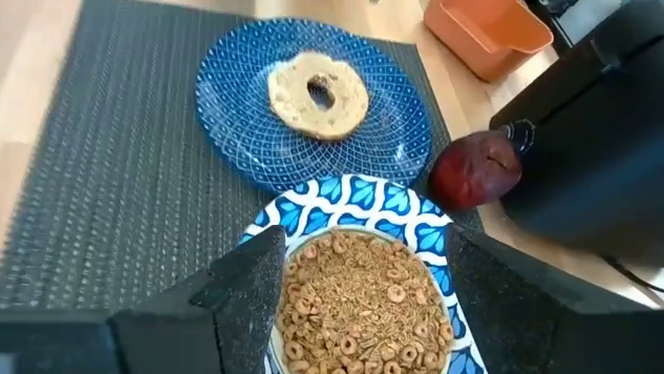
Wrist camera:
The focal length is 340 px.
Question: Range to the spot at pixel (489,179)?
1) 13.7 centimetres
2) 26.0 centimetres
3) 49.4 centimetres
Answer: 2)

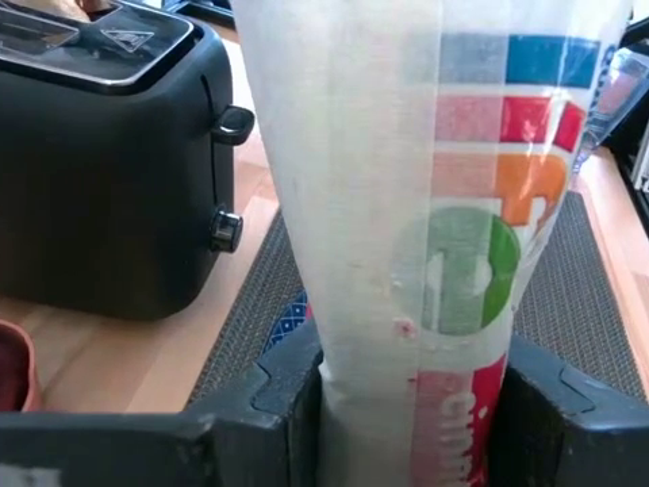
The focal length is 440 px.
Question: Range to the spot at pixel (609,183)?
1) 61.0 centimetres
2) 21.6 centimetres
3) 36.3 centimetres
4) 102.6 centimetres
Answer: 1)

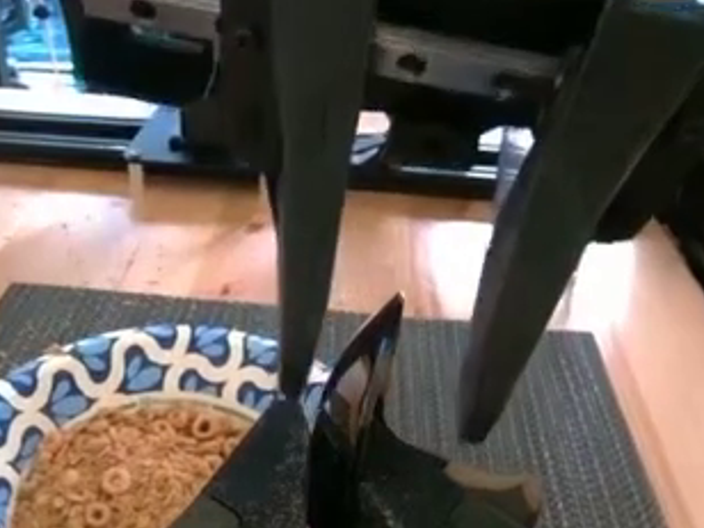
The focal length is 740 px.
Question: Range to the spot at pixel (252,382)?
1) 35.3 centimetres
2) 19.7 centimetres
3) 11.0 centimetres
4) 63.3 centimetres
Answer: 1)

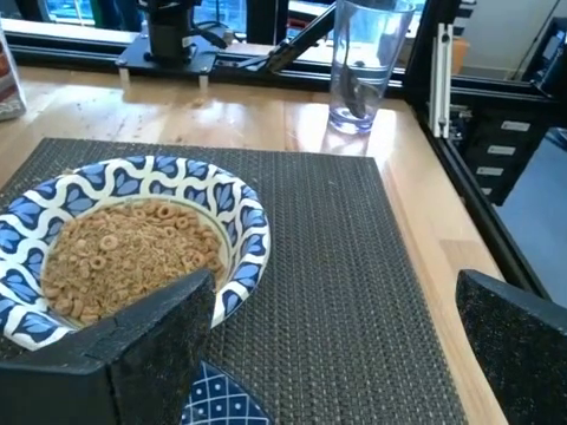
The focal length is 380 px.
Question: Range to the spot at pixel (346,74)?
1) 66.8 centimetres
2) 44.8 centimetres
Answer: 2)

